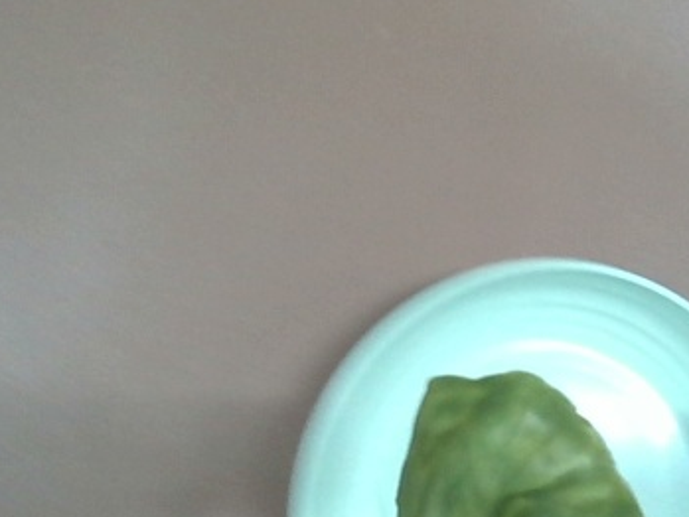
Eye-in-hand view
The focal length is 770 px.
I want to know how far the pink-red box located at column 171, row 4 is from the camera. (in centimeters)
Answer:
I can't answer that: there isn't a pink-red box in the photo.
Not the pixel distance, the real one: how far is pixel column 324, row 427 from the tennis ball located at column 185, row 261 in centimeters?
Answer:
There isn't a tennis ball in this view.
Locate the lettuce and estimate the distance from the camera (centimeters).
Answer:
column 516, row 508, 13.5 centimetres
